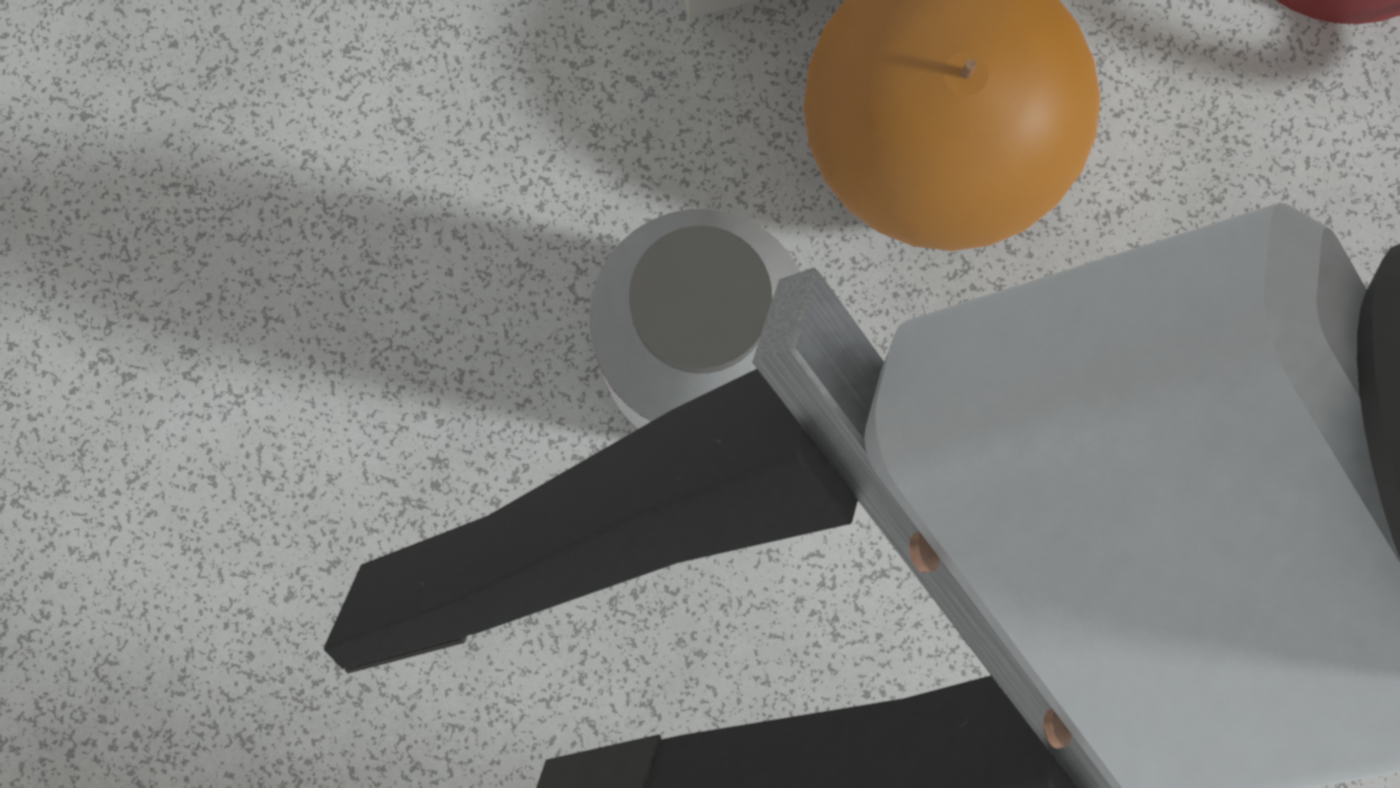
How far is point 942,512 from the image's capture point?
0.276 metres

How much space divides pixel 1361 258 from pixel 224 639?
1.030ft

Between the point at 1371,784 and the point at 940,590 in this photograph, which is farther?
the point at 1371,784

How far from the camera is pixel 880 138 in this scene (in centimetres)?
57.7

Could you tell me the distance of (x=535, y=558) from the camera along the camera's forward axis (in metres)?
0.306

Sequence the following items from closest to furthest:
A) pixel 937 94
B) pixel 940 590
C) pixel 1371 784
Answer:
pixel 940 590, pixel 937 94, pixel 1371 784

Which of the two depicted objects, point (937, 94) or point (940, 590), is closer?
point (940, 590)

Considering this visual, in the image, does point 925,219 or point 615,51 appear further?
point 615,51

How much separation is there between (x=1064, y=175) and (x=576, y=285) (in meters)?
0.132

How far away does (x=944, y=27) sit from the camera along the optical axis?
1.880ft

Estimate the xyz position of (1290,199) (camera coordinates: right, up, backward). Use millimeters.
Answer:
(156, 51, -637)

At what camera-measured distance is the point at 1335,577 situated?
26.8 cm

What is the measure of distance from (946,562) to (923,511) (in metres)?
0.012

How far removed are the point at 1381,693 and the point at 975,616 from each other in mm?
49

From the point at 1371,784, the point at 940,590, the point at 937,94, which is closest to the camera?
the point at 940,590

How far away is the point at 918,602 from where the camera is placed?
628mm

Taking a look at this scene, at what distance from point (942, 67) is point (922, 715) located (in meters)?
0.270

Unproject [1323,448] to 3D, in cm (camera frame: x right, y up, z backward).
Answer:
(6.6, -0.6, -25.5)

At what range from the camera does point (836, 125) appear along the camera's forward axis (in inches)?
23.02

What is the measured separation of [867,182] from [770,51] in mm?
71

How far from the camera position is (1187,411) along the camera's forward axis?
25.6 centimetres

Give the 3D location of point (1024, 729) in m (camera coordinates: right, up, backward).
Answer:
(0.043, -0.044, -0.318)

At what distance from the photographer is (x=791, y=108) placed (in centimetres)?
63.9
